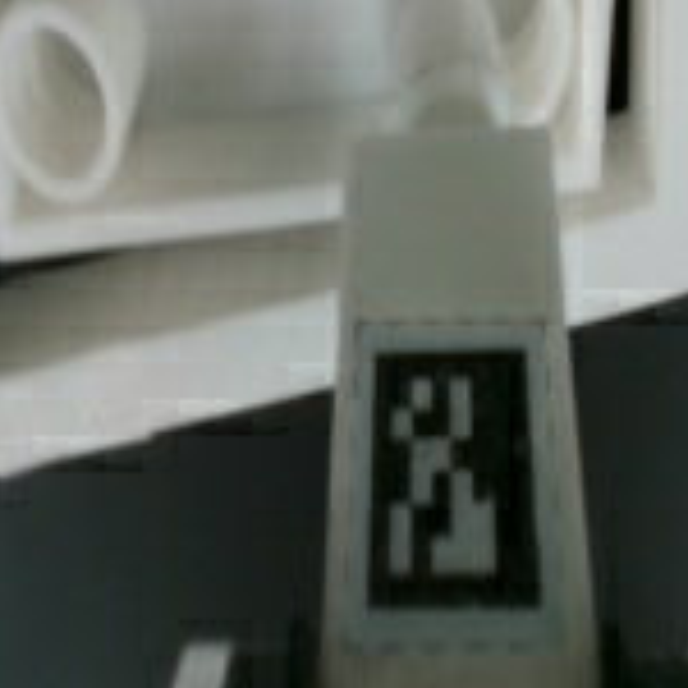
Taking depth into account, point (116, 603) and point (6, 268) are 96mm apart.
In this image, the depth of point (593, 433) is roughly 261mm.
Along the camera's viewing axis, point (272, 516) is 281mm out.
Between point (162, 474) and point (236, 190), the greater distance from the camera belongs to point (162, 474).
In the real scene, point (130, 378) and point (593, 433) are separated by 160mm, point to point.
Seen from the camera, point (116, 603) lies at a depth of 303mm.
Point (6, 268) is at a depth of 242mm.
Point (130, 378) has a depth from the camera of 224mm.
